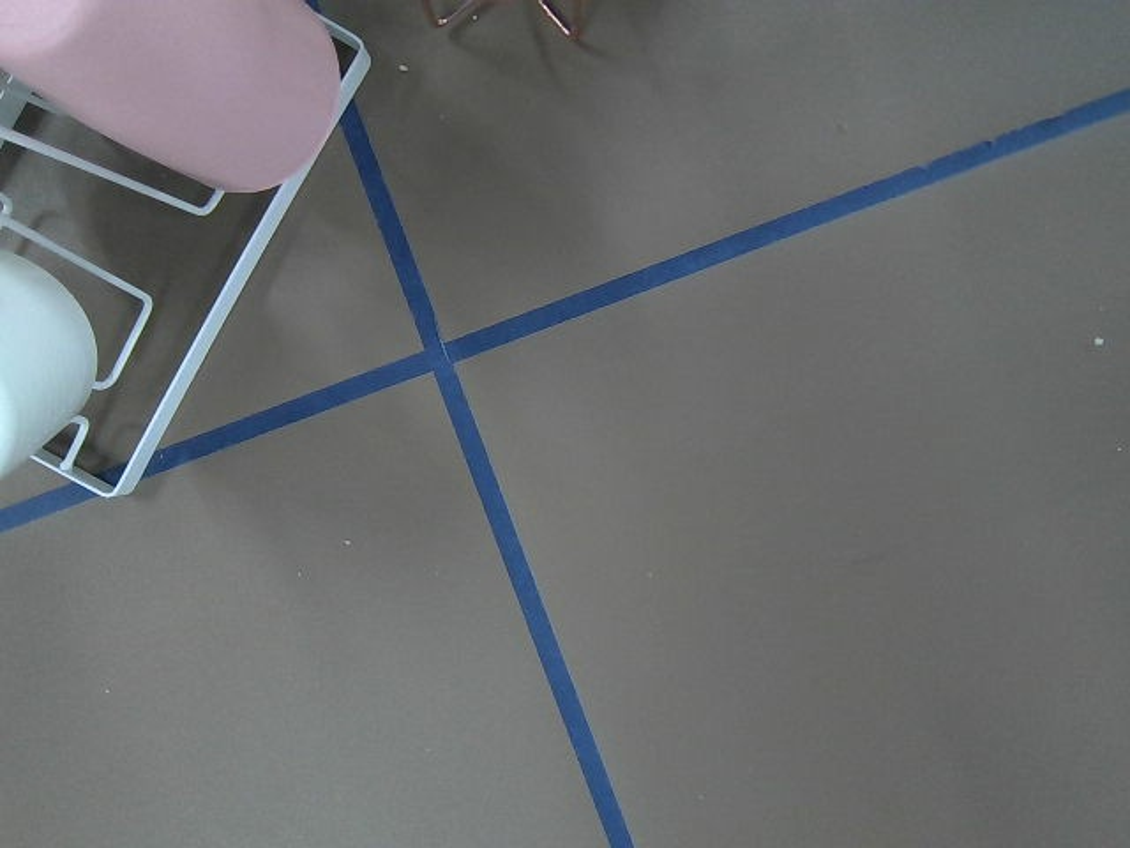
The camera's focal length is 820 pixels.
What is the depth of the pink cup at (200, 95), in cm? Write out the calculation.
True span ≈ 9.7 cm
Edges: (45, 95), (336, 95)
Span in pixels = 336 - 45 = 291 px
Depth = focal length × true span / span in pixels = 820 × 9.7 / 291 = 27.3 cm
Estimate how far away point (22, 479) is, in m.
0.37
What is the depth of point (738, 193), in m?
0.37
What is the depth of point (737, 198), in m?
0.37
